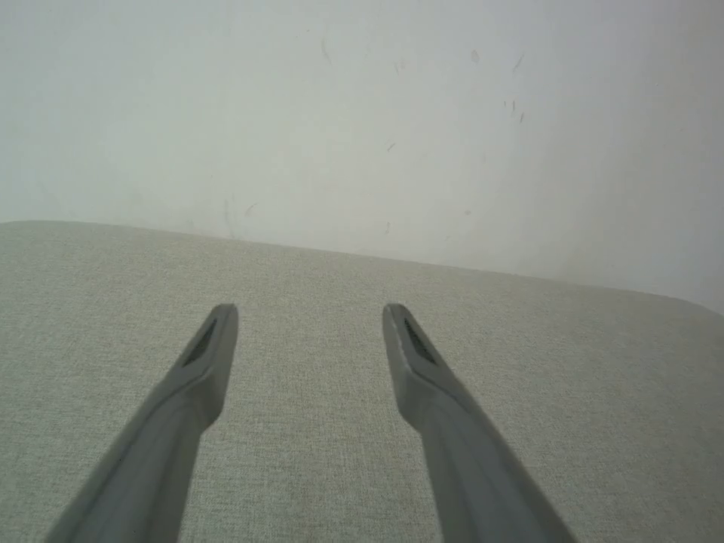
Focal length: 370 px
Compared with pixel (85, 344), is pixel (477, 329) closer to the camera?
No.
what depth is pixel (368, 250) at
About 64.3 cm.
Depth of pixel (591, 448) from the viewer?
About 25.6 cm.
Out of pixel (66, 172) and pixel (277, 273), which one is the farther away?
Pixel (66, 172).
